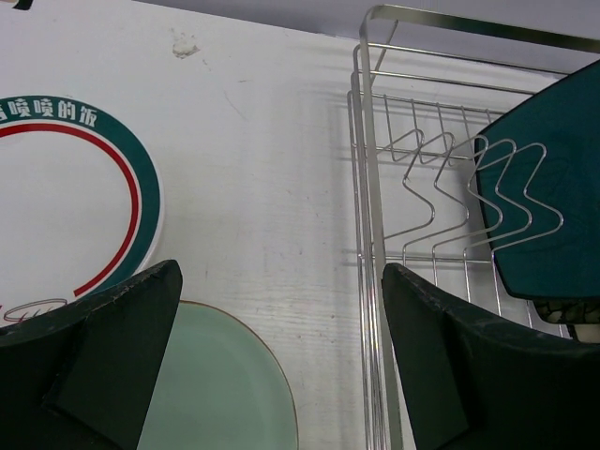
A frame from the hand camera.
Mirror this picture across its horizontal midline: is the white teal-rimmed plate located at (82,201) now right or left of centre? Left.
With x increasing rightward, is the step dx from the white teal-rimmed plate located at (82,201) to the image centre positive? Yes.
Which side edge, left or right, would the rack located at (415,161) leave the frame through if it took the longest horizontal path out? Left.
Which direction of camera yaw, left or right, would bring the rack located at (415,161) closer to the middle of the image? Right.
